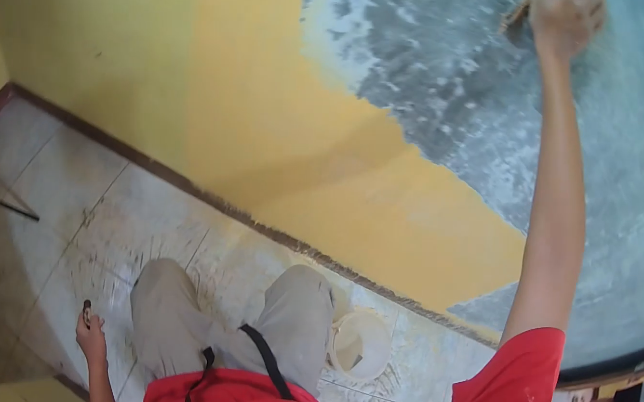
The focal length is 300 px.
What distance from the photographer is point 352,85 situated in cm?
47.0

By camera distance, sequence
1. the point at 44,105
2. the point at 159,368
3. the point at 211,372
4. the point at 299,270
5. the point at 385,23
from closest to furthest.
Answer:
the point at 385,23 < the point at 159,368 < the point at 211,372 < the point at 299,270 < the point at 44,105

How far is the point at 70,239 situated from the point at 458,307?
4.536 feet

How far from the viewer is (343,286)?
3.445 ft

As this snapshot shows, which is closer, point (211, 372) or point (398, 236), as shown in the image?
point (211, 372)

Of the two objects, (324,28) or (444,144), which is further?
(444,144)

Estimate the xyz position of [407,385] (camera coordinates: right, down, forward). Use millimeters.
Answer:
(359, 704, 959)

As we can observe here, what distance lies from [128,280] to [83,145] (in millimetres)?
549

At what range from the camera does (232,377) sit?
491 millimetres

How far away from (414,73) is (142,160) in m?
0.88

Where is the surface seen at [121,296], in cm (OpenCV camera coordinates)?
(-60.3, 28.8, 71.9)

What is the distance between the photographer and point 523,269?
272mm

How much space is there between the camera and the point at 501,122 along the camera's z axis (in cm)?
41.7

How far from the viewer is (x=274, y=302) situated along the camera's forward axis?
677mm

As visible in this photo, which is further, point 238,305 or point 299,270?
point 238,305

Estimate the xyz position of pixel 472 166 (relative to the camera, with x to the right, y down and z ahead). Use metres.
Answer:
(0.288, -0.067, 0.509)

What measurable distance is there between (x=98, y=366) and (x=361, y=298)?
2.941 feet

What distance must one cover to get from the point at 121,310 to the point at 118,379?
0.22m

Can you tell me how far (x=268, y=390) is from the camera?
472 millimetres

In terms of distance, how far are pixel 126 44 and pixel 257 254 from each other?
2.483ft

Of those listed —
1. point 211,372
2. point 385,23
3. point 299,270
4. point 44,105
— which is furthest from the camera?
point 44,105

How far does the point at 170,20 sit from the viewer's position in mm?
447

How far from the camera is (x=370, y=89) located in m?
0.47
